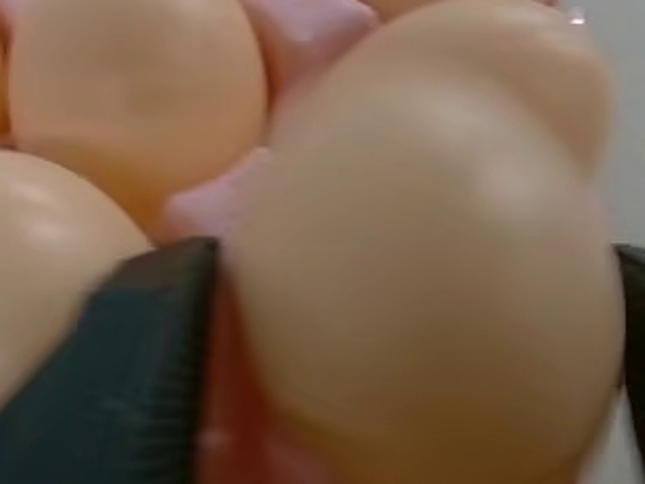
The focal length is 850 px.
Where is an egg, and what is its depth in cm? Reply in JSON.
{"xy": [134, 67], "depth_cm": 11.5}
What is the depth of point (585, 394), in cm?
7.9
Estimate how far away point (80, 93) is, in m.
0.116
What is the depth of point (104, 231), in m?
0.098
